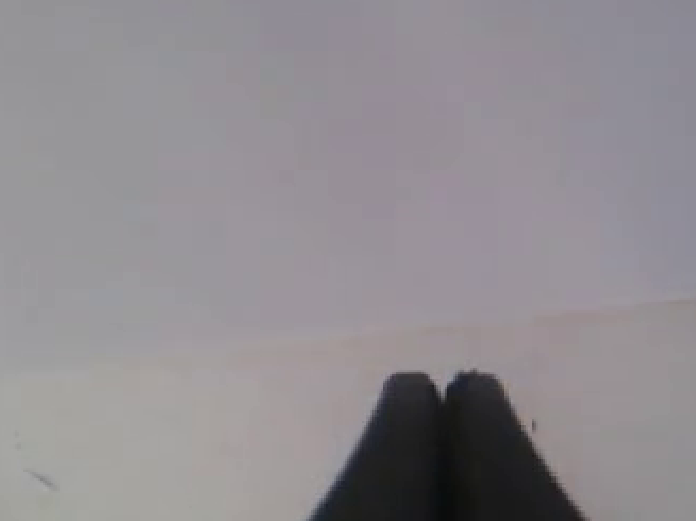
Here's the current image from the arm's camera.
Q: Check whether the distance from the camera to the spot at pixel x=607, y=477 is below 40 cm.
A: Yes.
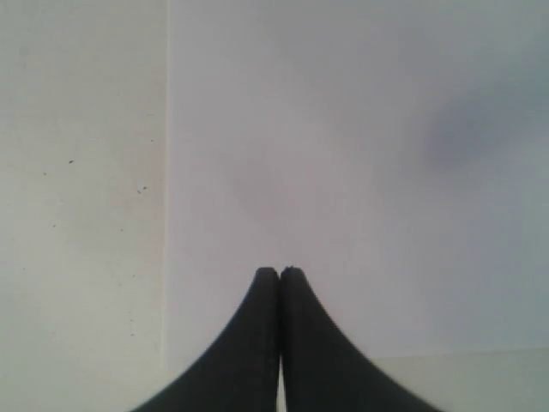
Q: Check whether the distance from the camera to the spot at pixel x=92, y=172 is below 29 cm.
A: Yes.
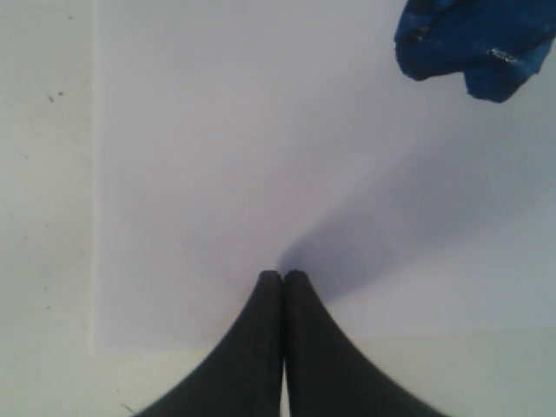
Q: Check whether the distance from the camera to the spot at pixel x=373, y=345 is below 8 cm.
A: No.
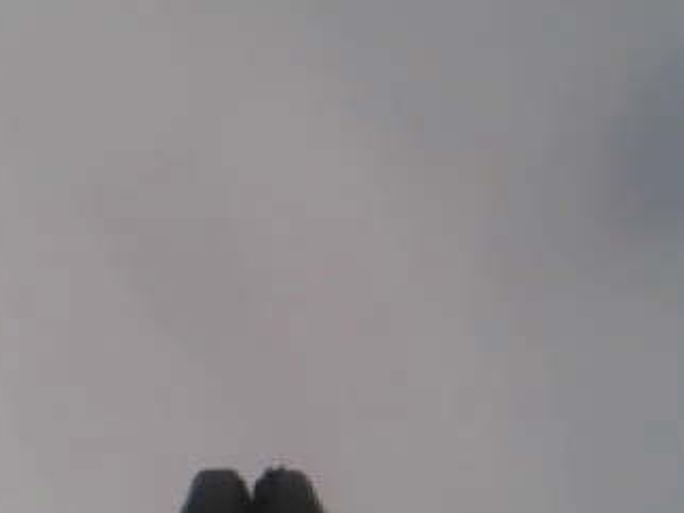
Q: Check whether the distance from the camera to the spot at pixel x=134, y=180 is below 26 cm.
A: Yes.
